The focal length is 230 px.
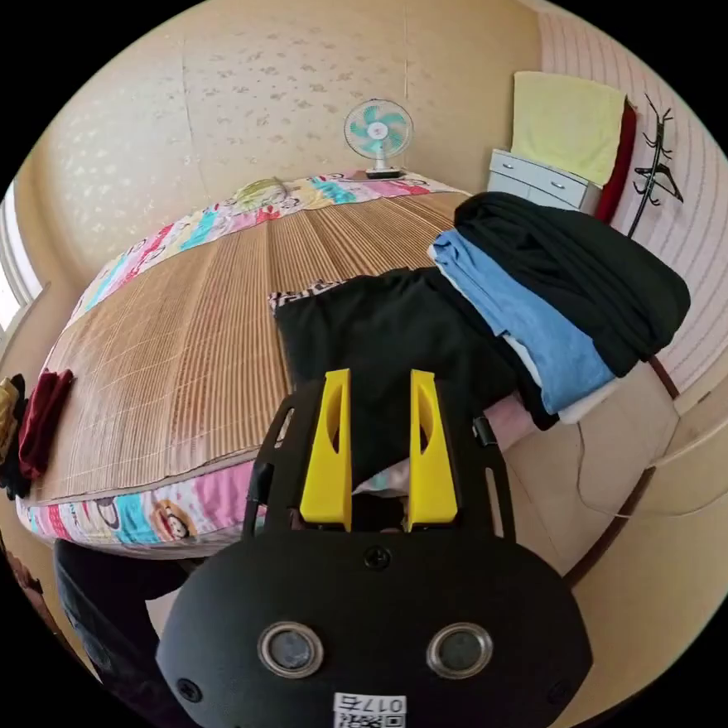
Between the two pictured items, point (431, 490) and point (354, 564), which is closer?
point (354, 564)

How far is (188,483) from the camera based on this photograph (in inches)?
8.74

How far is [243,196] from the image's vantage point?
43.02 inches

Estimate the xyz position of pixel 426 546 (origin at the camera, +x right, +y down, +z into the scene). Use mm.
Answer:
(14, 42, 43)

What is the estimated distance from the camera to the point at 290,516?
5.6cm

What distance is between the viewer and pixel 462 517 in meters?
0.053

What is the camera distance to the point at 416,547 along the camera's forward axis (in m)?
0.043

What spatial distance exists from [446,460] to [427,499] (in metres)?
0.017

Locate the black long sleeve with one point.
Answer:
(383,339)

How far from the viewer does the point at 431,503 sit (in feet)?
0.191

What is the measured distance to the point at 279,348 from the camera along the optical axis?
1.182 feet

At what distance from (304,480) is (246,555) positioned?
30 mm

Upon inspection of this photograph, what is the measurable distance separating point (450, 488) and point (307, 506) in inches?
1.73

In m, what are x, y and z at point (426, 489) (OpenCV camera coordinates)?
(0.019, 0.038, 0.062)

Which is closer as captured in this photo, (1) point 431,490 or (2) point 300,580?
(2) point 300,580

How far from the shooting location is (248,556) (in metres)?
0.040
